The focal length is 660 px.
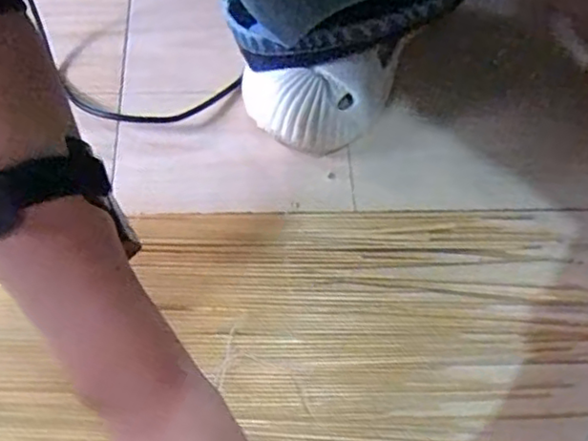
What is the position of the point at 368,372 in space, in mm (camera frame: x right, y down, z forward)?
(47, 97, 418)

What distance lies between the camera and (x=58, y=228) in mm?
287

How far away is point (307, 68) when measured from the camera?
19.41 inches

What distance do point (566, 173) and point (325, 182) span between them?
180mm

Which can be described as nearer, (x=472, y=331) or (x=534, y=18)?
(x=472, y=331)

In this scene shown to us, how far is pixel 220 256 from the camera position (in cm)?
45.4

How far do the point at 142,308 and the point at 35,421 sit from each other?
0.137m

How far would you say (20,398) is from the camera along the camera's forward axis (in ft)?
1.276

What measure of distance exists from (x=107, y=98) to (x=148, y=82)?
0.041m

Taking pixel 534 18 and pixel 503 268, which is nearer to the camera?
pixel 503 268

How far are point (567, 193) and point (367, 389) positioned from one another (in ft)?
0.712

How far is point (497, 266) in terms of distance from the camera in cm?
46.6

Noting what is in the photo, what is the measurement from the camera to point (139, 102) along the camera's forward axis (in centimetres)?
53.9

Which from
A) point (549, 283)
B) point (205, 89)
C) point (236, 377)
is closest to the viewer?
point (236, 377)

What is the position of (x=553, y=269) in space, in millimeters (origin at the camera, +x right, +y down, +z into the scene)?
(174, 35, 466)

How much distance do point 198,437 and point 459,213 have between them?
0.275m

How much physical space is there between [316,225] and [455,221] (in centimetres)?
9.9

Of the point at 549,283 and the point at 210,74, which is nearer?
the point at 549,283

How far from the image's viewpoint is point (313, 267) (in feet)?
1.490

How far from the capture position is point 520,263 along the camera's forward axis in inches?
18.40

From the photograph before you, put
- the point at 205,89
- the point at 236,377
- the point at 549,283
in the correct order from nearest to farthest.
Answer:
the point at 236,377
the point at 549,283
the point at 205,89

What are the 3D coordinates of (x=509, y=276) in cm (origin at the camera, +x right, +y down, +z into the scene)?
(14.4, 3.9, 46.3)

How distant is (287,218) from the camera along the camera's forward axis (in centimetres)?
47.3
